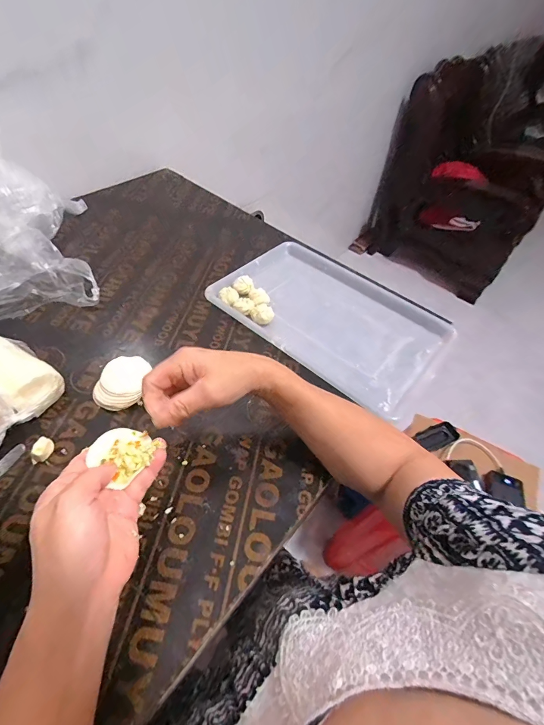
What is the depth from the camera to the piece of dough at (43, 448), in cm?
39.5
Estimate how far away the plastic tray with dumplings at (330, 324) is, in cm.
59.3
